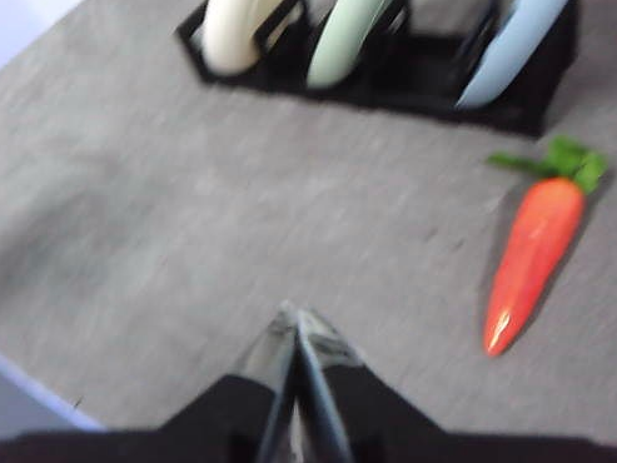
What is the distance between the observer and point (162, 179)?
59.5 cm

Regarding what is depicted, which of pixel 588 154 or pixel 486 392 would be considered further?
pixel 588 154

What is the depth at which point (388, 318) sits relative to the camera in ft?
1.389

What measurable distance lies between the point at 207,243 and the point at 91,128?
0.926ft

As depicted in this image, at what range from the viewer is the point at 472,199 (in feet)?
1.544

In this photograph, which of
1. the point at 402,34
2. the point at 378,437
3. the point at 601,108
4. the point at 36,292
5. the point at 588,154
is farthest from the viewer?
the point at 402,34

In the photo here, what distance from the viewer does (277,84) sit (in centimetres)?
61.9

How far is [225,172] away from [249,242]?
0.103 meters

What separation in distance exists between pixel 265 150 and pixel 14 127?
1.268ft

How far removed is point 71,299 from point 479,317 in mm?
359

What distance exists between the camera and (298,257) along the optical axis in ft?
1.574

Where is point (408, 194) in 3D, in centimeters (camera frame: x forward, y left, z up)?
(49.2, -8.7, 3.2)

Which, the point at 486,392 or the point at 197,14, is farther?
the point at 197,14

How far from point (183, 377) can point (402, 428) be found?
383mm

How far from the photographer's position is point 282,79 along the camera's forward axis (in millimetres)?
614

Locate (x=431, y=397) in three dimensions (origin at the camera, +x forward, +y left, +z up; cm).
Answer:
(38.1, -8.1, -11.0)

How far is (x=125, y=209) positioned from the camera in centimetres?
57.9

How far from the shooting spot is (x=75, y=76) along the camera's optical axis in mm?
784

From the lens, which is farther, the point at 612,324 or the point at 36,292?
the point at 36,292

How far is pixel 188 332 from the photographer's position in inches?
18.26

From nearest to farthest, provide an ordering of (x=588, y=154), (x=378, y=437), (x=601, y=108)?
(x=378, y=437), (x=588, y=154), (x=601, y=108)

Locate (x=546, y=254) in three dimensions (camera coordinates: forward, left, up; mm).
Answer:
(394, -164, -16)

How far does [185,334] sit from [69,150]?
0.335 meters
